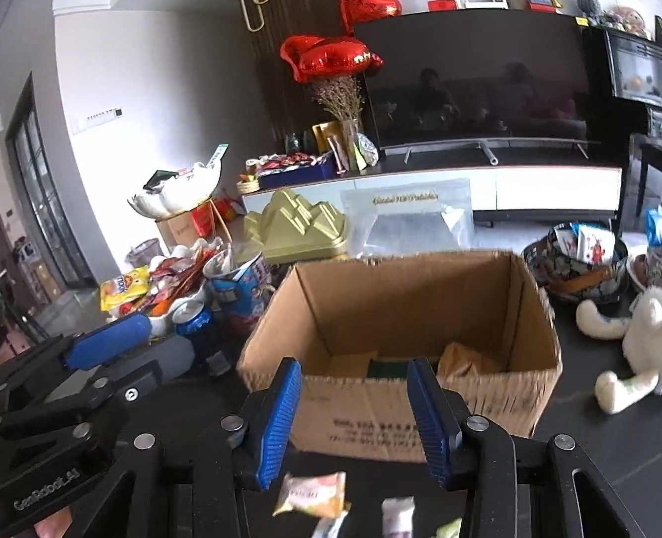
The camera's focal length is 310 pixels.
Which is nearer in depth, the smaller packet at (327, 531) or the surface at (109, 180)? smaller packet at (327, 531)
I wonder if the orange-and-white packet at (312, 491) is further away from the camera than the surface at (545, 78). No.
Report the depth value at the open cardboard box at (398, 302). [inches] 12.9
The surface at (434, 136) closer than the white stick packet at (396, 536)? No.
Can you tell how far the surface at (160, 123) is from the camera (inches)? 84.8
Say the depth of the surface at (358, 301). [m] 0.340
